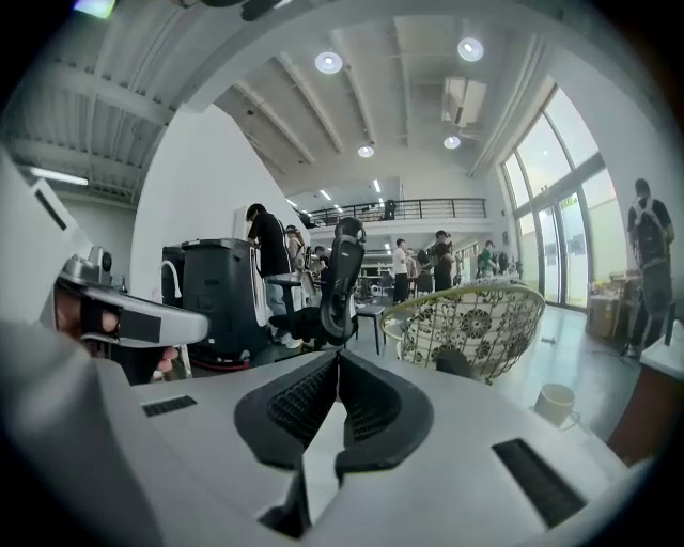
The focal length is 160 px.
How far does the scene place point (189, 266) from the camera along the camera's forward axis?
1006 mm

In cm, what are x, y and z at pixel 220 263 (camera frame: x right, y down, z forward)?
(-88.3, -5.7, 104.0)

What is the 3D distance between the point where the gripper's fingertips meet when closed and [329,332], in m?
0.859

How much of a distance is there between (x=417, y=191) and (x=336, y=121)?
363.5 centimetres

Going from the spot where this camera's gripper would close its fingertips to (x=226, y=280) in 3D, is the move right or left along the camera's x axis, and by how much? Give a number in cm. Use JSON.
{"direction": "left", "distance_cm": 83.6}

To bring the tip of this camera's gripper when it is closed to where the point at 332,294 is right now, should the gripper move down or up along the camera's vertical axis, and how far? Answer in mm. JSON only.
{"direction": "down", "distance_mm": 88}

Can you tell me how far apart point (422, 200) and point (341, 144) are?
11.662 feet

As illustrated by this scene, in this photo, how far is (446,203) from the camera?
15.335ft

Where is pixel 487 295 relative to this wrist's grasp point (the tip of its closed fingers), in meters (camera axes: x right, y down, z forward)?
(0.303, -0.004, 0.148)

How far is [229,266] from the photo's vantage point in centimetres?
107.6

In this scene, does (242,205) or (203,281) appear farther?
(242,205)

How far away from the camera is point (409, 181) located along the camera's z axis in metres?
4.950

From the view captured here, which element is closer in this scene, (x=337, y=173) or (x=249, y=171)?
(x=249, y=171)

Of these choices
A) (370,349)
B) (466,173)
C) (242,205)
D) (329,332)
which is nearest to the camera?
(329,332)

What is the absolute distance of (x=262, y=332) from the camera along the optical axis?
1.406m

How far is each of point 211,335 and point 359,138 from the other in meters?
6.741

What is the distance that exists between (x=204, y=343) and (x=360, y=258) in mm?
1397

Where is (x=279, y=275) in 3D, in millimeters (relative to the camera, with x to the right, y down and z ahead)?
(-578, 40, 1493)

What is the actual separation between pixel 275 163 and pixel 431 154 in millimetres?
5794

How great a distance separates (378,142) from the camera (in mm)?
4822

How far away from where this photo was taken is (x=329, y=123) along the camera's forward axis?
13.610 feet

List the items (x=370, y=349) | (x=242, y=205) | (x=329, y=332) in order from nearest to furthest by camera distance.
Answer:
(x=329, y=332)
(x=370, y=349)
(x=242, y=205)

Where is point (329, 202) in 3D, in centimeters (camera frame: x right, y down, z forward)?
(-40.7, -280.3, 628.3)

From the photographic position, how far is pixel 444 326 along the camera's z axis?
0.314m

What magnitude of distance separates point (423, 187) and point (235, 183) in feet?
18.102

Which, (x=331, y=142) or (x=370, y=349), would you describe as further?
(x=331, y=142)

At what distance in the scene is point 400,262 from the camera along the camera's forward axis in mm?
3707
